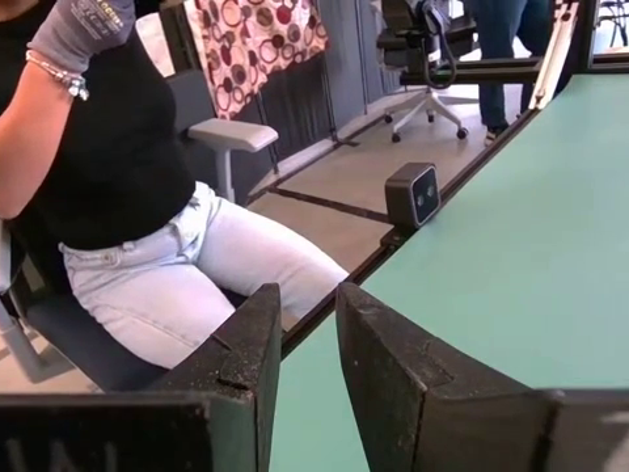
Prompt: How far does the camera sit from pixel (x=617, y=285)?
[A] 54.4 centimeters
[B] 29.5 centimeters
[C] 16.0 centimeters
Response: [B]

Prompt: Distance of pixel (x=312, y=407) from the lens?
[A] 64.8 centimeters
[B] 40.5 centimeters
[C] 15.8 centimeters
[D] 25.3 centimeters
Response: [D]

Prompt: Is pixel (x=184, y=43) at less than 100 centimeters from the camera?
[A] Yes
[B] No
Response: [B]

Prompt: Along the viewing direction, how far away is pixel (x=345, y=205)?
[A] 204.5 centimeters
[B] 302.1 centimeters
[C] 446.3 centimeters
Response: [A]

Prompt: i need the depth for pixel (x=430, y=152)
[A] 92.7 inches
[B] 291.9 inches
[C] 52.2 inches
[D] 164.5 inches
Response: [A]

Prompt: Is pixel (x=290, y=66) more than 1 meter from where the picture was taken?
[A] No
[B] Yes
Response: [B]

